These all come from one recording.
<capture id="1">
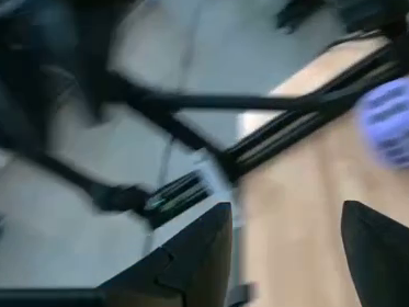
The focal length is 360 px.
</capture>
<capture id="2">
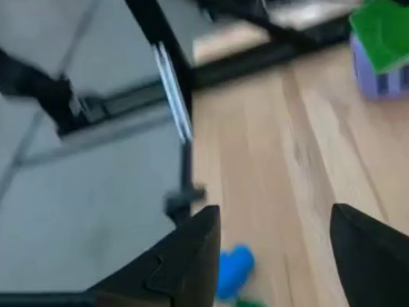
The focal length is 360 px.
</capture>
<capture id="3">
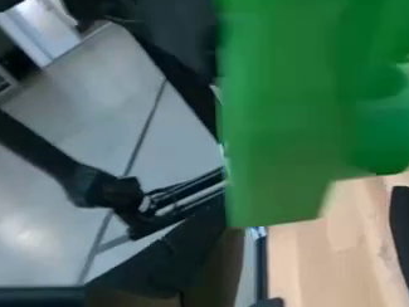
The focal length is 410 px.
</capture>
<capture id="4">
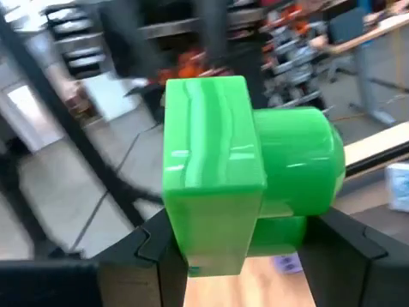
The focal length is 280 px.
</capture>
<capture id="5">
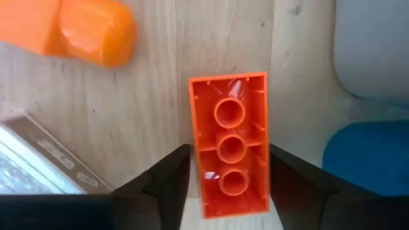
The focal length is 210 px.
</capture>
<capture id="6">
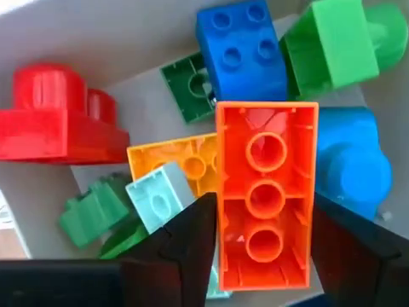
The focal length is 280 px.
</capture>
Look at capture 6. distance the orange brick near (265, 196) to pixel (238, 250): 2 cm
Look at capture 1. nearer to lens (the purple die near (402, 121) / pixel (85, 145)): the purple die near (402, 121)
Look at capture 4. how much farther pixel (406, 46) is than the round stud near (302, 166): 323 cm
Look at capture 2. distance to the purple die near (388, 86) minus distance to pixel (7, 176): -192 cm
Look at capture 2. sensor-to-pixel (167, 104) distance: 66 cm
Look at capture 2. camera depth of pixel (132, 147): 208 cm
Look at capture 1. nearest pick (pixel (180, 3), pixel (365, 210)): pixel (365, 210)
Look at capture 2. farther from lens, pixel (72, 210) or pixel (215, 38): pixel (72, 210)
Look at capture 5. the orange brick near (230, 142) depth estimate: 9 cm
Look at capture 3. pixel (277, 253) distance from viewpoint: 55 cm
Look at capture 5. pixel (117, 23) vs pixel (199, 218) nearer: pixel (117, 23)
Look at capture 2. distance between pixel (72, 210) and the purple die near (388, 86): 176 cm
